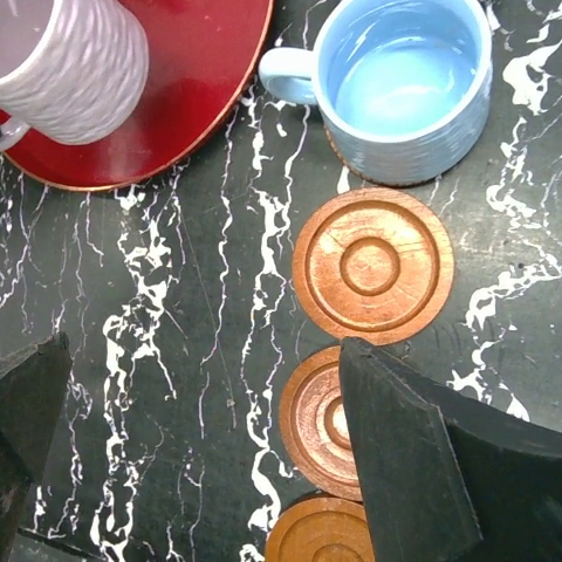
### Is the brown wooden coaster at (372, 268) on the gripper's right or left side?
Right.

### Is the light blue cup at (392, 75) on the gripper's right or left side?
Right.

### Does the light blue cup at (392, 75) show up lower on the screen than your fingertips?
No.

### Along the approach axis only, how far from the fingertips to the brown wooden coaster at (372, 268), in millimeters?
153 millimeters.

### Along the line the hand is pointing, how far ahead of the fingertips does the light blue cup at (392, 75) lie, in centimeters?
24.9 centimeters.

